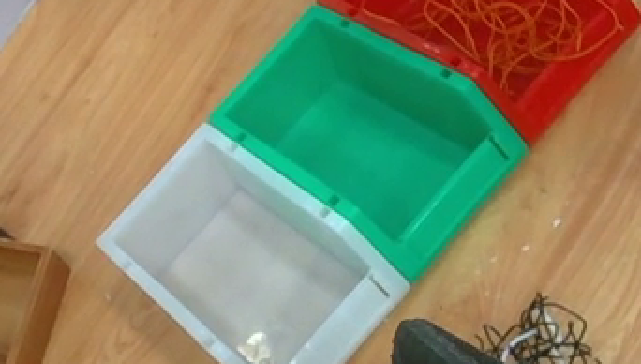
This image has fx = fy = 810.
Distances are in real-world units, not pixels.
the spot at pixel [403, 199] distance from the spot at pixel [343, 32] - 12.8 cm
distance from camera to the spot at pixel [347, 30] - 59.7 cm
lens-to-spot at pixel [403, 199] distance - 61.0 cm
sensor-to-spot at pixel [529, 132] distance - 57.4 cm
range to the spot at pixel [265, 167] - 56.0 cm
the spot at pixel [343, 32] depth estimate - 60.0 cm
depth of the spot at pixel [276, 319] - 58.8 cm
